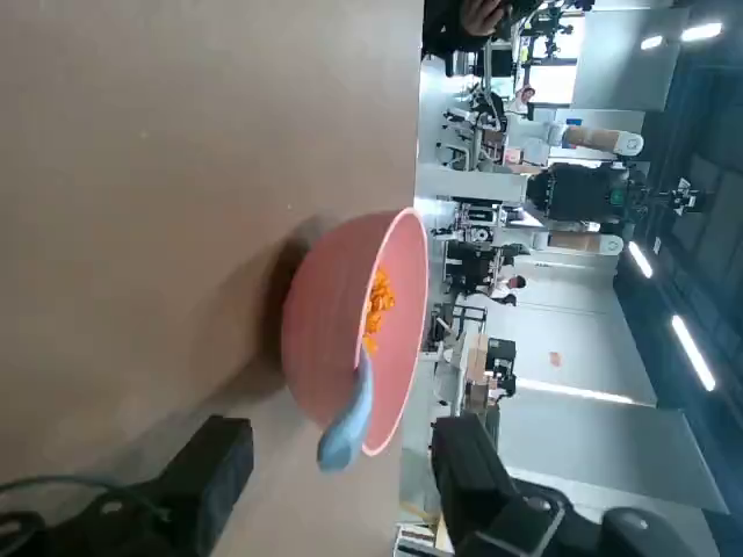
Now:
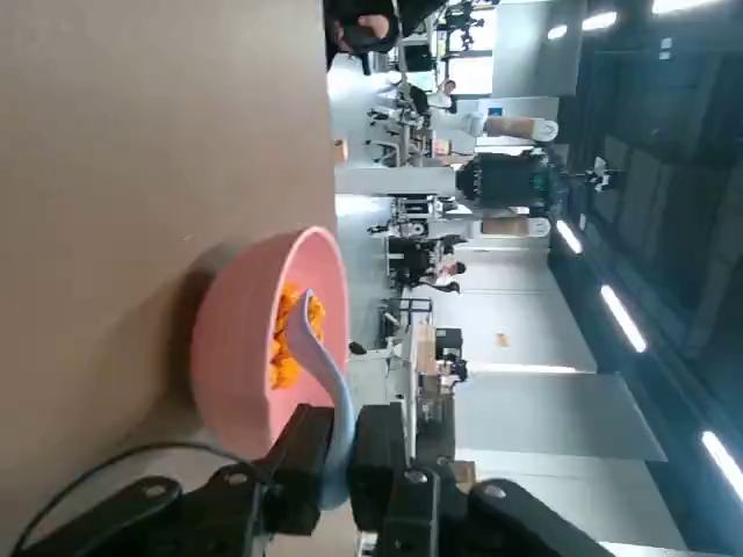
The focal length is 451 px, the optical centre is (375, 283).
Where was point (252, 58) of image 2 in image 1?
[360, 43]
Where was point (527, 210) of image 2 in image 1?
[598, 227]
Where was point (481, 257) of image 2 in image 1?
[541, 271]
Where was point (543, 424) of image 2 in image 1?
[591, 452]
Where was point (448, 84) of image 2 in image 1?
[527, 91]
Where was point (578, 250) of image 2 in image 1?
[649, 274]
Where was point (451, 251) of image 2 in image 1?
[511, 262]
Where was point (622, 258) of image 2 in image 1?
[699, 288]
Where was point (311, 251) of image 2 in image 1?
[399, 233]
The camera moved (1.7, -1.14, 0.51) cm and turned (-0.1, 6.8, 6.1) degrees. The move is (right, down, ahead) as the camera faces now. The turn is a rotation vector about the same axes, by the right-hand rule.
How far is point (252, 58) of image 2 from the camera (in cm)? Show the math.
Match in image 1: (360, 43)
Lens distortion: small
Corrected for the turn = (360, 43) rotated by (0.1, -6.8, -6.1) degrees = (280, 44)
Parallax in x = 280 - 252 = 28 px
Pixels from centre = 280 - 375 = -95 px
Depth = (focal length * move right - pixels from centre * move ahead) / parallax = (451 * 1.7 - (-95) * 0.51) / 28 = (766.7 - (-48.45)) / 28 = 815.15 / 28 = 29.1 cm
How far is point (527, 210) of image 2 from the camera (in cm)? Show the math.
Match in image 1: (598, 227)
Lens distortion: small
Corrected for the turn = (598, 227) rotated by (0.1, -6.8, -6.1) degrees = (528, 209)
Parallax in x = 528 - 527 = 1 px, too small to triangulate
Depth ~ 201.5 cm
